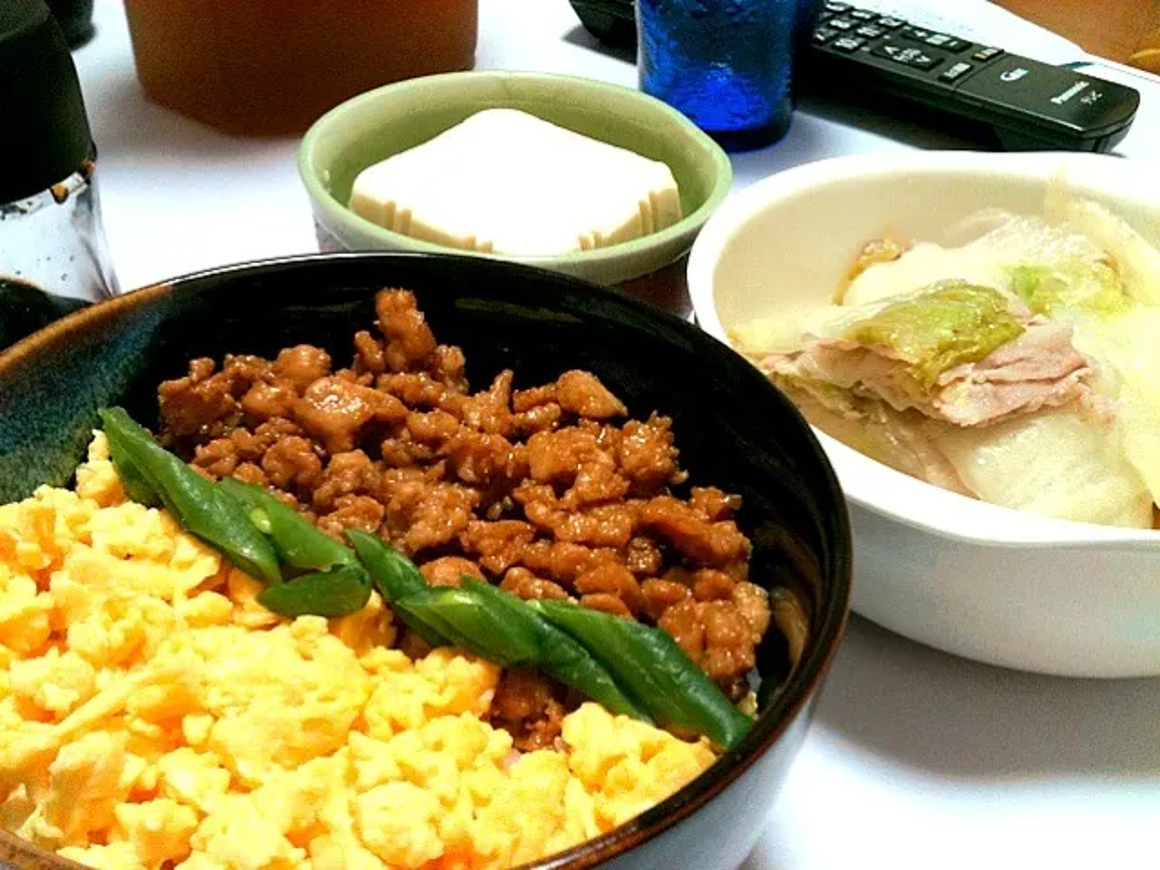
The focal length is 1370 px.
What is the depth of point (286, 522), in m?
0.27
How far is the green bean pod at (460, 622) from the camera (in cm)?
25.5
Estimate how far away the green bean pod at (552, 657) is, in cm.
25.5
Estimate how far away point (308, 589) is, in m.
0.26
